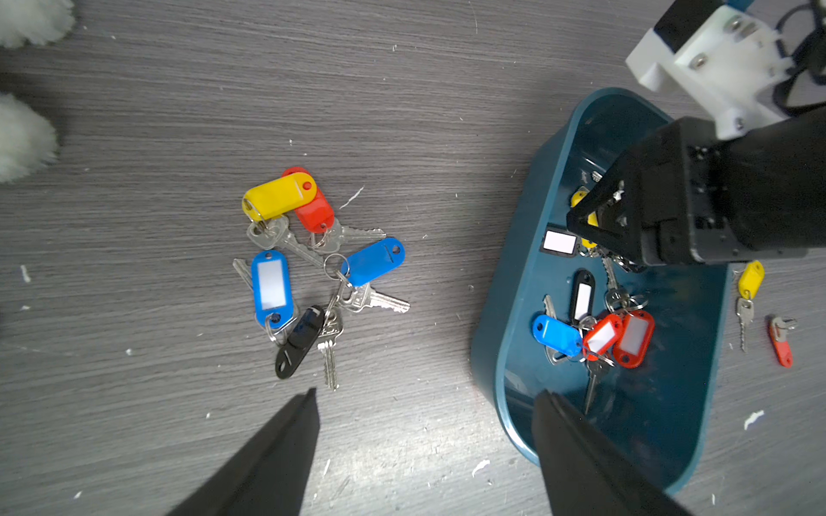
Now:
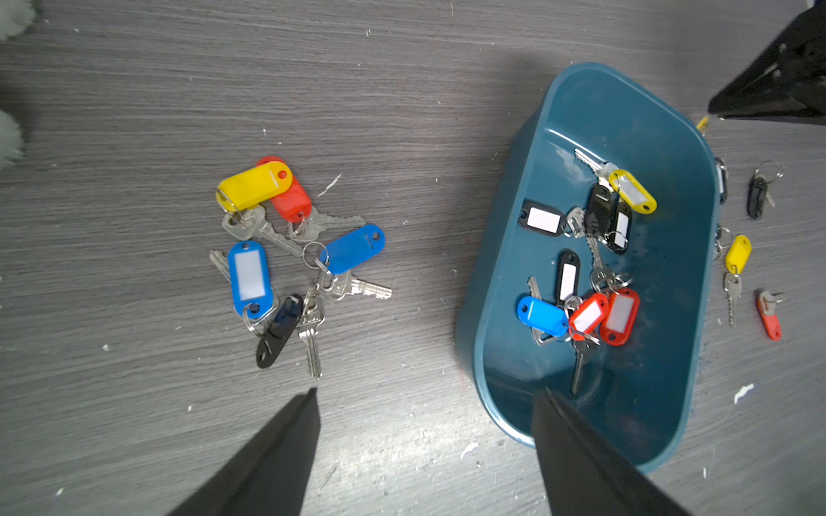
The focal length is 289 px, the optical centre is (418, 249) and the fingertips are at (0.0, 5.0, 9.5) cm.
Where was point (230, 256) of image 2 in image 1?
[253, 264]
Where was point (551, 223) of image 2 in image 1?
[566, 244]
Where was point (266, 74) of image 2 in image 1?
[294, 85]
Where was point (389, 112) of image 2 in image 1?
[412, 127]
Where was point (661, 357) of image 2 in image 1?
[674, 381]
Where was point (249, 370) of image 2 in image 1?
[267, 379]
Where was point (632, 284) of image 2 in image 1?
[646, 306]
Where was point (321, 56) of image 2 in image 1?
[348, 69]
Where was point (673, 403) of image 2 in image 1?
[686, 428]
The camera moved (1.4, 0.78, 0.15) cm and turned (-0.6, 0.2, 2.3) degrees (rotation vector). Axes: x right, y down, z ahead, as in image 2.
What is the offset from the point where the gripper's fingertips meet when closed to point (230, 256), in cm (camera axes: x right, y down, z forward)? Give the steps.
In image 1: (253, 264)
Lens distortion: small
Corrected for the turn = (253, 264) rotated by (0.6, -0.2, -2.3) degrees = (252, 268)
Parallax in x = 252 − 230 = 22 px
Pixels from centre = 252 − 418 = -166 px
Depth = (focal length × move right − pixels from centre × move ahead) / parallax = (289 × 1.4 − (-166) × 0.15) / 22 = (404.6 − (-24.9)) / 22 = 429.5 / 22 = 19.5 cm
Right of the camera = (x − centre x) × depth / focal length = (230 − 418) × 19.5 / 289 = -12.7 cm
Down from the camera = (y − centre y) × depth / focal length = (256 − 249) × 19.5 / 289 = 0.5 cm
From the fingertips = (right, down, depth) − fingertips = (-12.7, 0.5, 19.5) − (0.0, 5.0, 9.5) = (-12.7, -4.5, 10.0) cm
Between the fingers? no
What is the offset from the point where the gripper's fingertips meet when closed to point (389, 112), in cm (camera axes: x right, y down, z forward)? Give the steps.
In image 1: (412, 127)
Lens distortion: small
Corrected for the turn = (412, 127) rotated by (0.6, -0.2, -2.3) degrees = (406, 124)
Parallax in x = 406 − 389 = 17 px
Pixels from centre = 406 − 418 = -12 px
Depth = (focal length × move right − pixels from centre × move ahead) / parallax = (289 × 1.4 − (-12) × 0.15) / 17 = (404.6 − (-1.8)) / 17 = 406.4 / 17 = 23.9 cm
Right of the camera ≈ -2.5 cm
Down from the camera ≈ -10.6 cm
From the fingertips = (right, down, depth) − fingertips = (-2.5, -10.6, 23.9) − (0.0, 5.0, 9.5) = (-2.5, -15.6, 14.4) cm
Between the fingers? no
